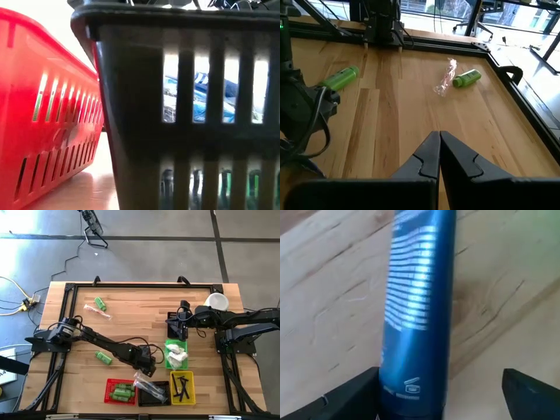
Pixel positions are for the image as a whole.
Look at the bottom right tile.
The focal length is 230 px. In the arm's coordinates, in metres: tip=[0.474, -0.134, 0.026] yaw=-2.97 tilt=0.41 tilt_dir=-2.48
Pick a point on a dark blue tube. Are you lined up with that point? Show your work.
Dark blue tube: pixel (418, 316)
Going straight down, the gripper lands at: (441, 378)
Error right in the image ~ -0.017 m
Error up in the image ~ 0.031 m
Image right, in the arm's axes = (cos(yaw), sin(yaw)) = (cos(-2.97), sin(-2.97)) = (-0.985, -0.171)
Image up, in the arm's axes = (-sin(yaw), cos(yaw)) = (0.171, -0.985)
Move = error right * image right + error up * image up = -0.017 * (-0.985, -0.171) + 0.031 * (0.171, -0.985) = (0.022, -0.028) m
Goal = tip + move = (0.474, -0.134) + (0.022, -0.028) = (0.496, -0.162) m
Length of the move = sqrt(0.022**2 + (-0.028)**2) = 0.036 m
Lined up (within 0.02 m)? 0.036 >= 0.02, so no
